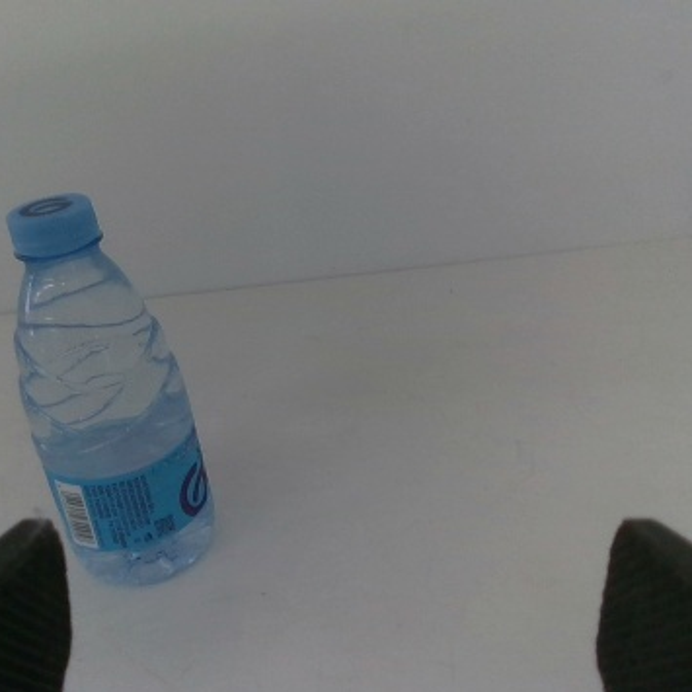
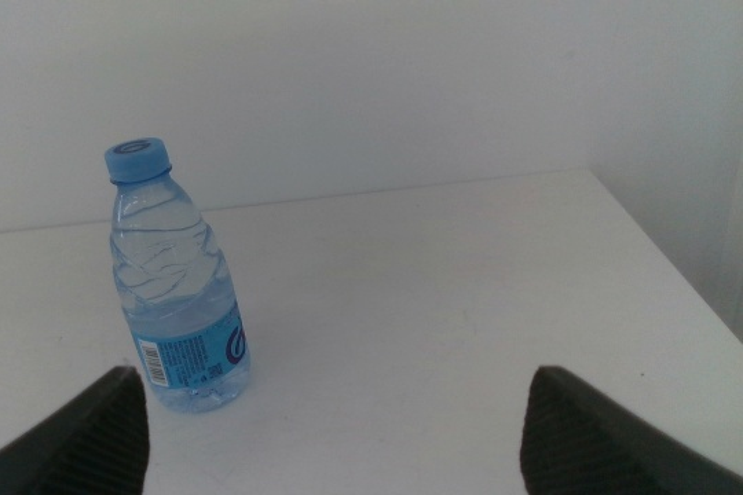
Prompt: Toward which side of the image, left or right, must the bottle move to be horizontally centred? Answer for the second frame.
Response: Right.

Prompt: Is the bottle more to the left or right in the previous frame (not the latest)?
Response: Left.

